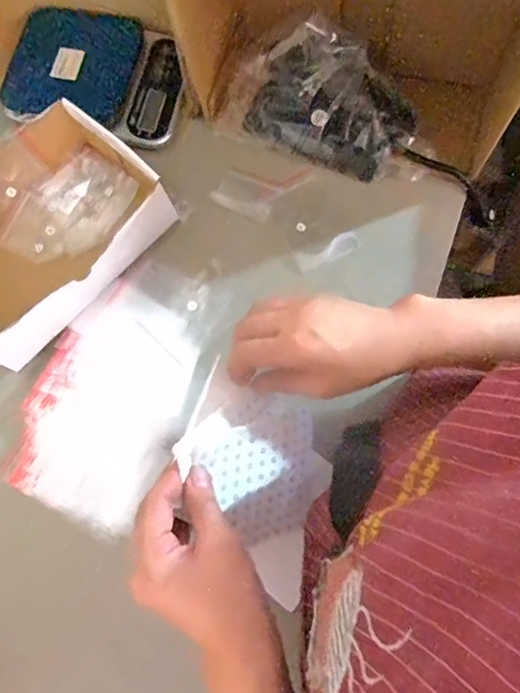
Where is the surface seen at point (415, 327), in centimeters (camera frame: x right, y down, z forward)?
(11.8, -1.4, 37.7)

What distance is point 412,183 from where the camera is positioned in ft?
1.82

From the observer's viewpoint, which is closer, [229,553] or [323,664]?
[323,664]

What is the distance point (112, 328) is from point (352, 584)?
34.2 cm

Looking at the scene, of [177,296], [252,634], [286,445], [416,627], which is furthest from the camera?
[177,296]

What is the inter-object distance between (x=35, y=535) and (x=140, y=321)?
0.23 metres

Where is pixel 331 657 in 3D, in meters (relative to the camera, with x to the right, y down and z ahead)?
(0.038, 0.167, 0.272)

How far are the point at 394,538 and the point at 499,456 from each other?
0.231 ft

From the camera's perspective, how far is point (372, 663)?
0.814 feet

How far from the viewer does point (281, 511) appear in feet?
1.49

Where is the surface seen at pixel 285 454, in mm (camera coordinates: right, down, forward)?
(22, 92, 434)

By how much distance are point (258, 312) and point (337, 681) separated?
0.806 feet

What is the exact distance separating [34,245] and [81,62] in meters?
0.22

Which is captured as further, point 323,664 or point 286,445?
point 286,445

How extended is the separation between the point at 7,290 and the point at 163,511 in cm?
33.0

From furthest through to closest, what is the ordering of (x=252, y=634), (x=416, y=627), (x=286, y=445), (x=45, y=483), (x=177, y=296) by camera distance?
(x=177, y=296) > (x=45, y=483) > (x=286, y=445) > (x=252, y=634) > (x=416, y=627)

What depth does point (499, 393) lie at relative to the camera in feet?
0.94

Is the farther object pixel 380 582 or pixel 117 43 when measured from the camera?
pixel 117 43

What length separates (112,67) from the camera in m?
0.58

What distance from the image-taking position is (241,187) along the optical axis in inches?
22.11

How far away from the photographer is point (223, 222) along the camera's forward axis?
565 mm

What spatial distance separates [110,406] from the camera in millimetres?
494

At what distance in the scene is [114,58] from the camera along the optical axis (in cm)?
58.2
